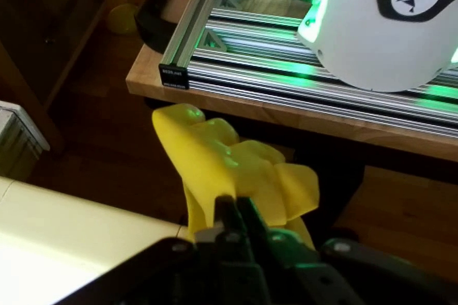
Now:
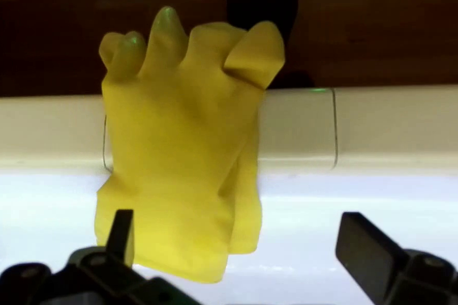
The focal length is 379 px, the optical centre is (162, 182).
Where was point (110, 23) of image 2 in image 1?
hidden
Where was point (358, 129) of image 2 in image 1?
out of view
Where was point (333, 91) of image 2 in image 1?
hidden
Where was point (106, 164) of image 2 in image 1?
hidden
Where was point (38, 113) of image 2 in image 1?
[112, 224]
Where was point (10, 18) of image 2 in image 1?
[95, 111]
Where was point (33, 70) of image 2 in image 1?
[100, 158]
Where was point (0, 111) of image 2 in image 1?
[80, 212]
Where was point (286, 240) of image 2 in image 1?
out of view
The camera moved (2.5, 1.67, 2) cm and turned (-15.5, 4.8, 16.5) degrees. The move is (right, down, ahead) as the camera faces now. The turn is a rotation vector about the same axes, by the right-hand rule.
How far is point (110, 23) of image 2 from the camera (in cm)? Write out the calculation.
Match in image 1: hidden, so can't triangulate
Depth ≈ 129.9 cm
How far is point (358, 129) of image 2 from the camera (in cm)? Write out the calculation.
Match in image 1: out of view, so can't triangulate
Depth ≈ 24.2 cm
